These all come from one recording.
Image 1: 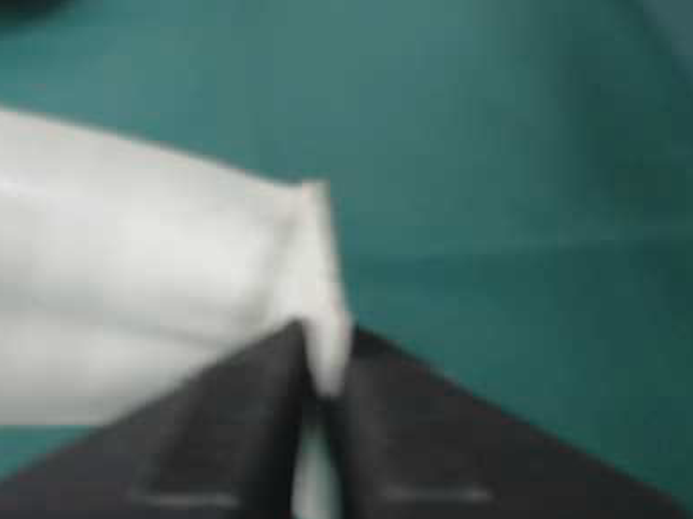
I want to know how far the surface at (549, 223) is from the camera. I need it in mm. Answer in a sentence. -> Its depth is about 475 mm.
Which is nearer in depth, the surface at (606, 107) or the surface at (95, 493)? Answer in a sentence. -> The surface at (95, 493) is nearer.
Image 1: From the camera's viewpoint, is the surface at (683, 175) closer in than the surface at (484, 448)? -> no
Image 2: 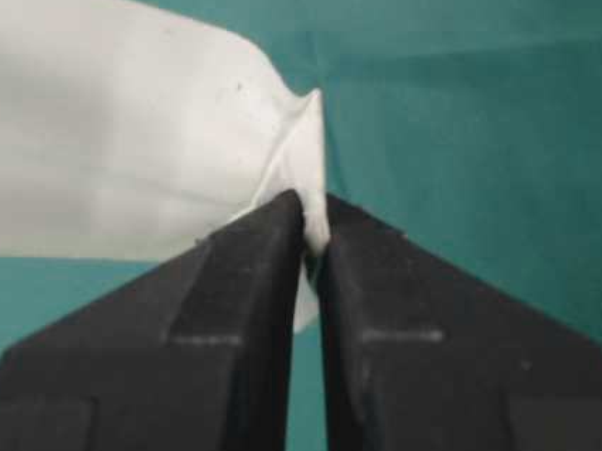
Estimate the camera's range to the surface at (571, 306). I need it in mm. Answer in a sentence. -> I'd estimate 319 mm.
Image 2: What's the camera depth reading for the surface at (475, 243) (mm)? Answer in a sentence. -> The camera is 333 mm from the surface at (475, 243).
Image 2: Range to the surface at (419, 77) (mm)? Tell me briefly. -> Maybe 388 mm.
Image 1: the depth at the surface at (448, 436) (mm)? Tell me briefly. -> Around 102 mm.
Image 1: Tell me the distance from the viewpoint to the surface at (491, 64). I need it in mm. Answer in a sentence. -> The camera is 556 mm from the surface at (491, 64).
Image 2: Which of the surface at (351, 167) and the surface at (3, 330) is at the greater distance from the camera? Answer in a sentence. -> The surface at (351, 167) is farther.
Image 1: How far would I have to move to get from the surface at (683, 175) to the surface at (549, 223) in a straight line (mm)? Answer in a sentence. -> They're about 77 mm apart.
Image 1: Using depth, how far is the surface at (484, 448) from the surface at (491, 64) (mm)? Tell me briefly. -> Just about 473 mm.
